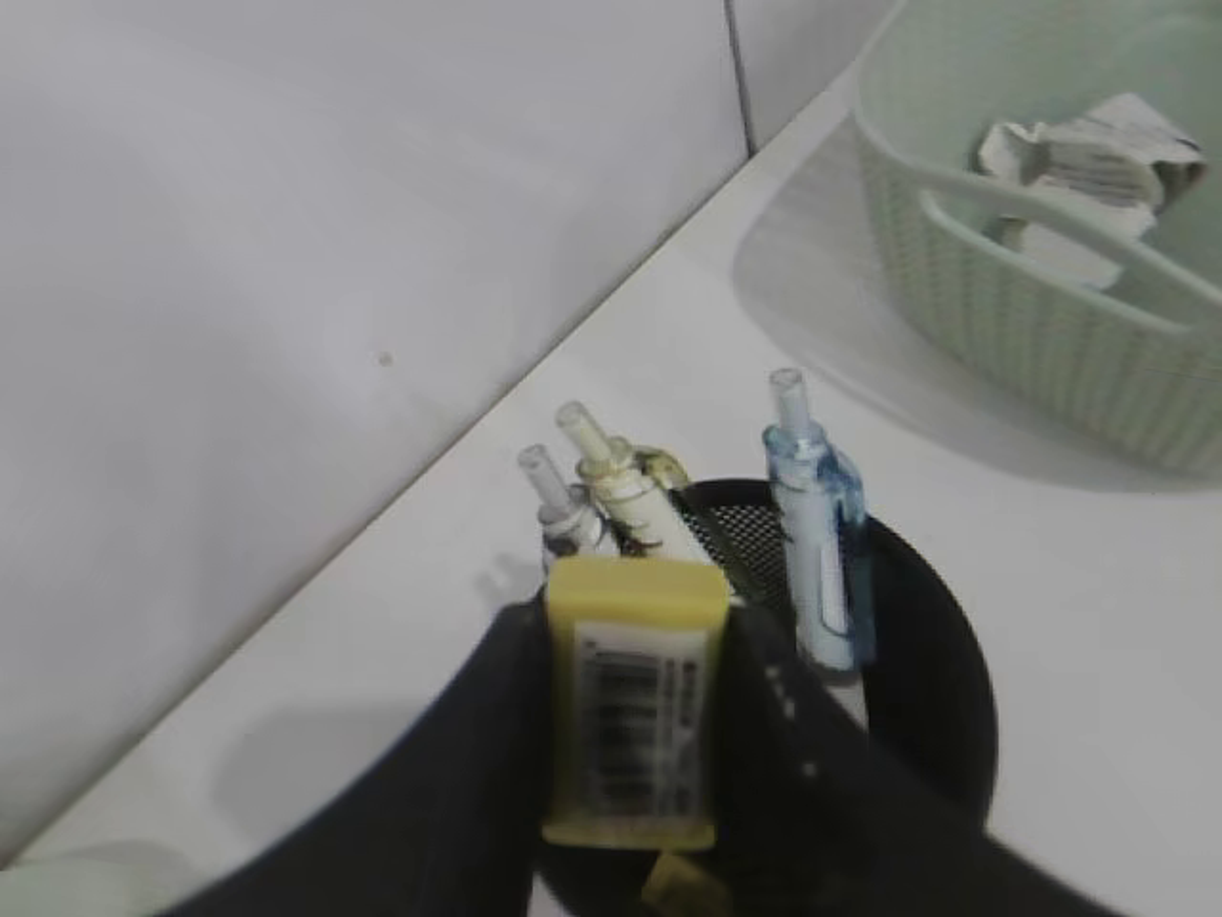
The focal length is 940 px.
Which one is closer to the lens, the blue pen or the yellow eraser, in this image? yellow eraser
